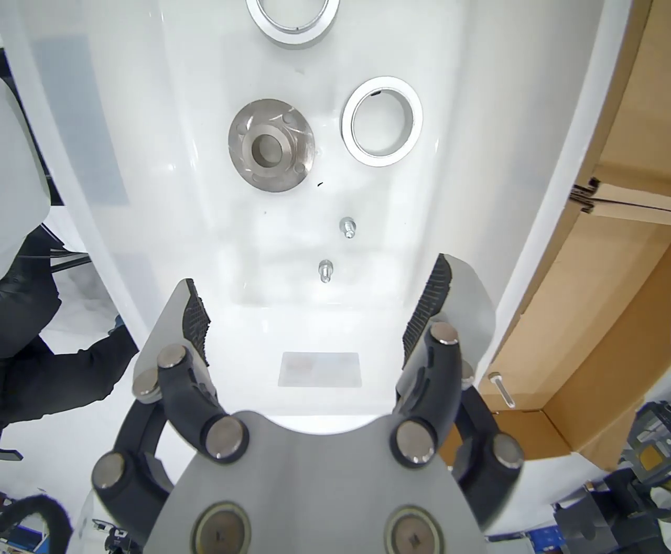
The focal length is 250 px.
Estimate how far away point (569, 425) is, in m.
0.296
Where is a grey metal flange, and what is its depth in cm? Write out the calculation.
Position in the image: (271, 146)
Edge pixels: (271, 99), (271, 191)
Size in pixels = 191 − 99 = 92 px
True size ≈ 5.5 cm
Distance from the camera = focal length × true size ÷ size in pixels = 250 × 5.5 ÷ 92 = 14.9 cm
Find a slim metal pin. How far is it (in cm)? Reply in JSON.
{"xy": [498, 382], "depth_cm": 28.8}
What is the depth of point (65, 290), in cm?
110.1
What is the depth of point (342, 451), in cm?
5.6
